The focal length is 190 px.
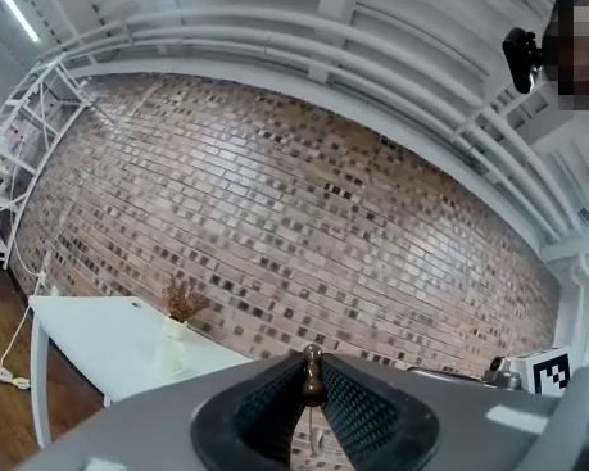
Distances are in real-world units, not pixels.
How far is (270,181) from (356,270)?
0.679 meters

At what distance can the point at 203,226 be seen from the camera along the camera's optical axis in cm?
99.5

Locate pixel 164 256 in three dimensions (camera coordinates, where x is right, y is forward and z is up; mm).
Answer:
(-698, 940, -93)

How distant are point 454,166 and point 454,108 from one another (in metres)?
0.501

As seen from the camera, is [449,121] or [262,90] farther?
[262,90]

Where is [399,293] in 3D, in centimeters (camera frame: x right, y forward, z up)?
(58.6, 95.2, -31.1)

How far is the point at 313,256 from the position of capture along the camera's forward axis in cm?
98.5

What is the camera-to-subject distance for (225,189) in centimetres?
106.0

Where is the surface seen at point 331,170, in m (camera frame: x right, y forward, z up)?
(0.218, 1.135, 0.396)

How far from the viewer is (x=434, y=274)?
99.7 centimetres

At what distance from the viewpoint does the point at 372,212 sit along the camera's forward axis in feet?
3.533

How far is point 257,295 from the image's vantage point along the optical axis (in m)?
0.914

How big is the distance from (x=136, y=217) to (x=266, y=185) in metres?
0.792

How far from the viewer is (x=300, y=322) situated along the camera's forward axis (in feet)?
2.912

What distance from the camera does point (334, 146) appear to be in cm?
118.6

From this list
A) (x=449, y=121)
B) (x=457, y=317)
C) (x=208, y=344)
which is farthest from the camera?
(x=449, y=121)

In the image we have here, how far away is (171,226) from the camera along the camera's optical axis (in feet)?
3.233

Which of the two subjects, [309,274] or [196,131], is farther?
[196,131]

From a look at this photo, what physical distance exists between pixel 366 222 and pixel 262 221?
0.574 m

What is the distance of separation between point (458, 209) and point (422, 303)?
76.9 cm

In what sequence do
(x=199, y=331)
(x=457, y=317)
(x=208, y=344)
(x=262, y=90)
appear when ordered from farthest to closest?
(x=262, y=90) → (x=457, y=317) → (x=199, y=331) → (x=208, y=344)

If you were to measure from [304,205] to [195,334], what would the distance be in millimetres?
874
